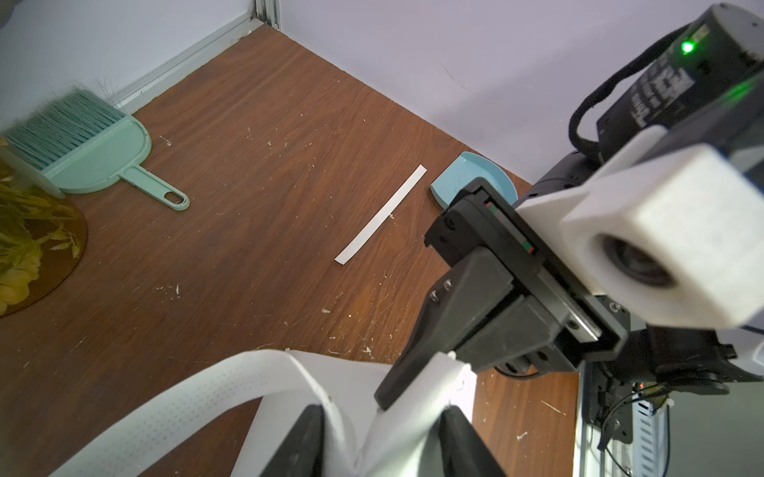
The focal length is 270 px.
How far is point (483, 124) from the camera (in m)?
0.518
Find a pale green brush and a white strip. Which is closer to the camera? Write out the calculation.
Pale green brush: pixel (86, 144), depth ≈ 30.5 cm
White strip: pixel (399, 196), depth ≈ 42.1 cm
Depths: 30.5 < 42.1
Answer: pale green brush
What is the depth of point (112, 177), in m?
0.311
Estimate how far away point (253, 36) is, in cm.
47.9
